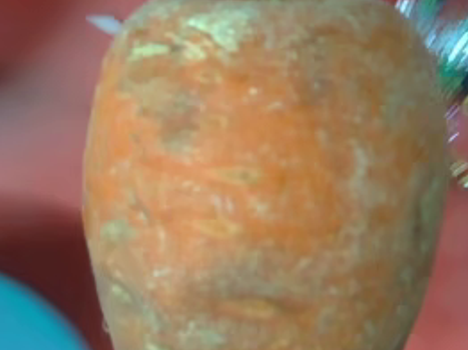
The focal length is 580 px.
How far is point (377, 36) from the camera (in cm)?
6.2
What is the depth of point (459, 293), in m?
0.167
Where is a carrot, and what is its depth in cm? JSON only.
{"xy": [267, 165], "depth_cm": 5.8}
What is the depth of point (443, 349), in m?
0.174
